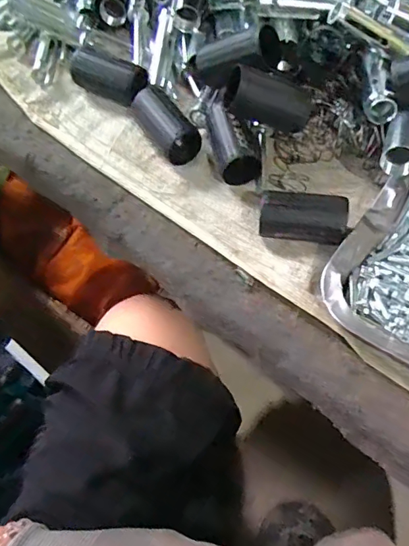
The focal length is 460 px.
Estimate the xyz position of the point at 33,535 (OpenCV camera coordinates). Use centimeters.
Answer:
(-10.3, 15.9, 26.7)

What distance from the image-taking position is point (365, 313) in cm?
30.5

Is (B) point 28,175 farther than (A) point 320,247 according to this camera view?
Yes

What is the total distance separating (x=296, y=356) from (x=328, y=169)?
0.166 metres

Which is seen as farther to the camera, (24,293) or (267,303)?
(24,293)

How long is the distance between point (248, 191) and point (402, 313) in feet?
0.499

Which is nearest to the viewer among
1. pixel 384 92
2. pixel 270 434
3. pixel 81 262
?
pixel 384 92

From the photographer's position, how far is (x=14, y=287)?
2.841 feet

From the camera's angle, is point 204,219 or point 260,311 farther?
point 204,219

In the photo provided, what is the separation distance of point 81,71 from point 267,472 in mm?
680

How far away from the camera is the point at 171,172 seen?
38.4 centimetres

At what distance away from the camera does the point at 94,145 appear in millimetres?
403

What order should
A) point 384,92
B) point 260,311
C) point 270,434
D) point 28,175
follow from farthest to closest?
point 270,434 → point 28,175 → point 384,92 → point 260,311

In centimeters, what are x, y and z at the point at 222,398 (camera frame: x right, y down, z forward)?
(1.6, 11.5, 41.1)

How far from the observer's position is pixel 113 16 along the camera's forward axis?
0.465 meters

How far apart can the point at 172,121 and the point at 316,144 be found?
11.9 centimetres

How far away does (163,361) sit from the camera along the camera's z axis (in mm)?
401

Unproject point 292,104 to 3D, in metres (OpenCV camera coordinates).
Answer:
(0.073, -0.138, 0.390)

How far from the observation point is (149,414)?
381 mm

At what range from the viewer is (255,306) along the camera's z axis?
0.321m

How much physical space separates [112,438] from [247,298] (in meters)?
0.167

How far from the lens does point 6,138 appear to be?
420mm
